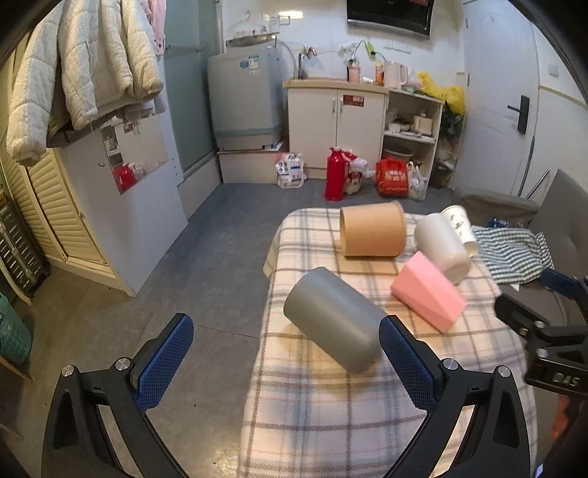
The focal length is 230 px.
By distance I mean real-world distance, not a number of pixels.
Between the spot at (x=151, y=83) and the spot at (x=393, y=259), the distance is 867 millimetres.
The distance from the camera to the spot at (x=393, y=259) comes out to 336 millimetres.
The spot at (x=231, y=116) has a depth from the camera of 1423 millimetres.
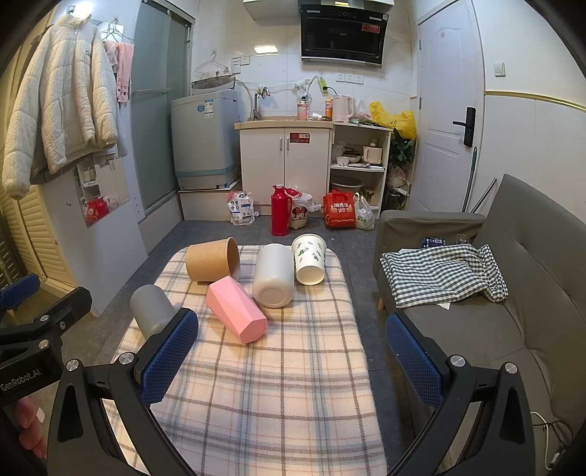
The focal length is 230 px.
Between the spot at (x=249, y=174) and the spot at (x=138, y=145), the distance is 926 millimetres.
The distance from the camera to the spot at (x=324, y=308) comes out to 378 millimetres.
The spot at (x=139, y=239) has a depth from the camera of 1269 millimetres.
